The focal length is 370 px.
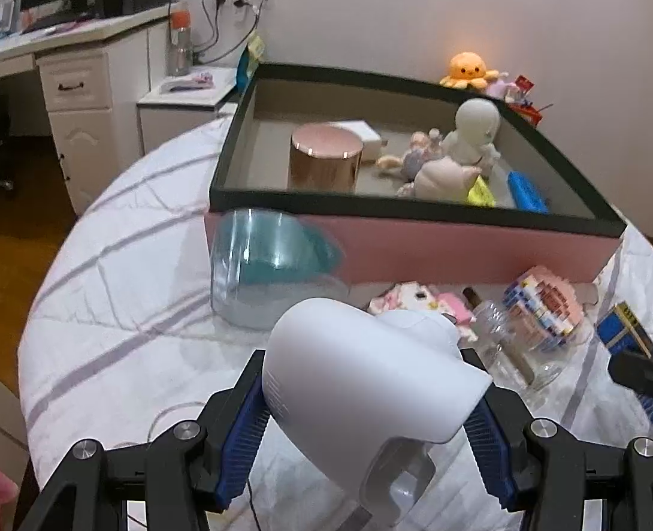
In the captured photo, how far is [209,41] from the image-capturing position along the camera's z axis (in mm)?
1218

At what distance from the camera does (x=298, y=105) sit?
0.35 metres

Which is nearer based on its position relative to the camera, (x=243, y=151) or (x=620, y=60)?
(x=243, y=151)

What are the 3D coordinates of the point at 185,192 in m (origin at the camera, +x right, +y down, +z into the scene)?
(-0.103, -0.053, 0.252)

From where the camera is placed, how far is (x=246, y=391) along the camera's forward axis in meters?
0.09

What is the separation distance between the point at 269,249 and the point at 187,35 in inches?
54.61

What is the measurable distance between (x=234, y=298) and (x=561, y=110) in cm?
166.2

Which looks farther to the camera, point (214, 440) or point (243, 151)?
point (243, 151)

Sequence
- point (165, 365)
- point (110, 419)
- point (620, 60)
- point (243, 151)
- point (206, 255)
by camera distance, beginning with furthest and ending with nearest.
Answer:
1. point (620, 60)
2. point (243, 151)
3. point (206, 255)
4. point (165, 365)
5. point (110, 419)

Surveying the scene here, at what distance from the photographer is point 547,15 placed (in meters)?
1.00

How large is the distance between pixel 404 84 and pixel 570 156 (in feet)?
5.02

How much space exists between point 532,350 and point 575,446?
0.14m

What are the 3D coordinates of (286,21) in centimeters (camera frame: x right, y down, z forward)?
(-17.3, -91.3, 117.0)

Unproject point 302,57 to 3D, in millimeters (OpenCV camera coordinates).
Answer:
(-107, -800, 1265)

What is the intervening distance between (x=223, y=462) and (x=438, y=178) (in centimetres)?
22.6

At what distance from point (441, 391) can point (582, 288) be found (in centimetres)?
23.7

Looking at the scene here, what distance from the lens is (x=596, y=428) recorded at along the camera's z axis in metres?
0.15

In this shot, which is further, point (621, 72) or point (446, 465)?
point (621, 72)

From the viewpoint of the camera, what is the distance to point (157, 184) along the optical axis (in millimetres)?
255

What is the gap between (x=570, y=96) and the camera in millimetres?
1215

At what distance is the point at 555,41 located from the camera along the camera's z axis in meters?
1.07

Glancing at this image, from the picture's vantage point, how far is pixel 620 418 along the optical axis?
15.4 cm

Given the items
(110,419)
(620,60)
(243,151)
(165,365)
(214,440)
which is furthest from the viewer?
(620,60)
